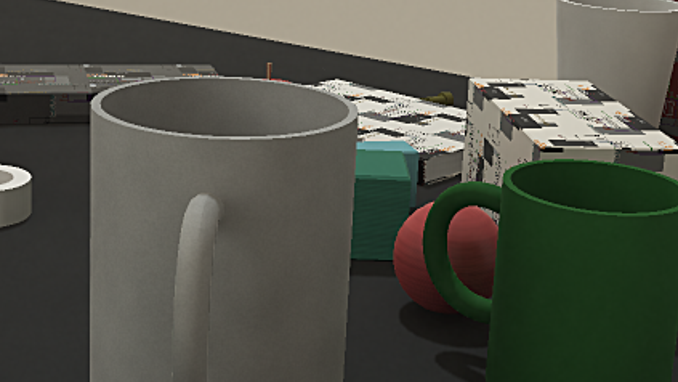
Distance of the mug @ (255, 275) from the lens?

379 millimetres

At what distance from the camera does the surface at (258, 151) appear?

368 millimetres

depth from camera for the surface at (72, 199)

667 millimetres

